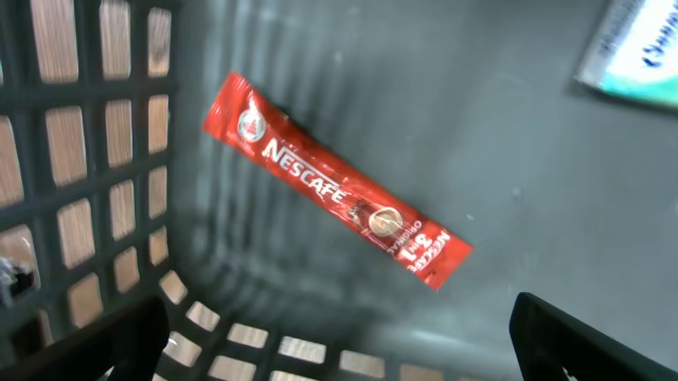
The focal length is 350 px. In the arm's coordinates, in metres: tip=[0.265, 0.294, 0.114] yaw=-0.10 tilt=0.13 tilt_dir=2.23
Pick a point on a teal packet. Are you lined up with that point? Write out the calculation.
Teal packet: at (629, 65)
Spot straight below the gripper: (353, 195)
Gap right in the picture ≈ 0.105 m
Gap up in the picture ≈ 0.065 m
Picture right, in the arm's axes = (cos(yaw), sin(yaw)) = (cos(-0.10), sin(-0.10)) = (0.995, -0.100)
Picture up, in the arm's axes = (-sin(yaw), cos(yaw)) = (0.100, 0.995)
Move = gap right · picture right + gap up · picture up = 0.105 · (0.995, -0.100) + 0.065 · (0.100, 0.995) = (0.111, 0.054) m
Target = tip + move = (0.265, 0.294) + (0.111, 0.054) = (0.376, 0.348) m
Distance to move = √(0.111² + 0.054²) = 0.123 m
Lined up (within 0.02 m)? 0.123 ≥ 0.02, so no
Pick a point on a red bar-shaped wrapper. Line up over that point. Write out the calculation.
Red bar-shaped wrapper: at (246, 123)
Spot straight below the gripper: (353, 195)
Gap right in the picture ≈ -0.053 m
Gap up in the picture ≈ 0.037 m
Picture right, in the arm's axes = (cos(yaw), sin(yaw)) = (cos(-0.10), sin(-0.10)) = (0.995, -0.100)
Picture up, in the arm's axes = (-sin(yaw), cos(yaw)) = (0.100, 0.995)
Move = gap right · picture right + gap up · picture up = -0.053 · (0.995, -0.100) + 0.037 · (0.100, 0.995) = (-0.049, 0.042) m
Target = tip + move = (0.265, 0.294) + (-0.049, 0.042) = (0.216, 0.336) m
Distance to move = √((-0.049)² + 0.042²) = 0.065 m
Lined up before moving (within 0.02 m)? 0.065 ≥ 0.02, so no
